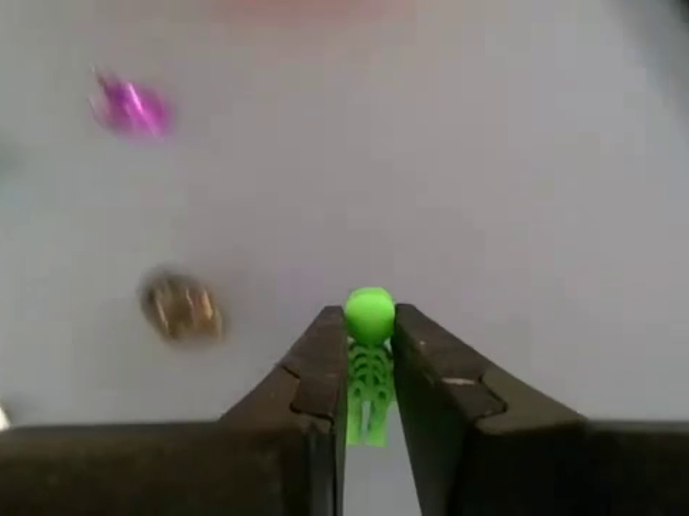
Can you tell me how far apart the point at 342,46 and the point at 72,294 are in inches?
4.64

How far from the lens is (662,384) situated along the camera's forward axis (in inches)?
6.18

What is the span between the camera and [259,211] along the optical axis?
0.482 feet

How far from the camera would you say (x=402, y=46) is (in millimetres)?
160

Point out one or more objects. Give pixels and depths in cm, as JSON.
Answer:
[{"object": "tiny green skeleton", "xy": [366, 357], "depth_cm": 9.9}]

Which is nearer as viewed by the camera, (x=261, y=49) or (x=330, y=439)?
(x=330, y=439)

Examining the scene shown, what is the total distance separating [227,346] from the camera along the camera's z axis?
0.141 metres

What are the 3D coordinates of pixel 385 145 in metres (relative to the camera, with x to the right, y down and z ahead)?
(0.013, -0.037, 0.155)

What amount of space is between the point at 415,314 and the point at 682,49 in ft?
0.515

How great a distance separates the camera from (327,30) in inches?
6.18

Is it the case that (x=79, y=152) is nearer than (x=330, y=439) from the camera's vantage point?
No

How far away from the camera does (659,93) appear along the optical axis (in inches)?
6.70

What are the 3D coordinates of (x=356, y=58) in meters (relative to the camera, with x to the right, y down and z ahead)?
(0.004, -0.068, 0.157)

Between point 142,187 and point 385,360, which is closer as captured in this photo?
point 385,360

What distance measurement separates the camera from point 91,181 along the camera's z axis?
141mm

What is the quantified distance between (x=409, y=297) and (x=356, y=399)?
0.056 metres

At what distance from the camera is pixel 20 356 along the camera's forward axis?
0.435 feet

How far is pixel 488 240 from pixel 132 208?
114 millimetres
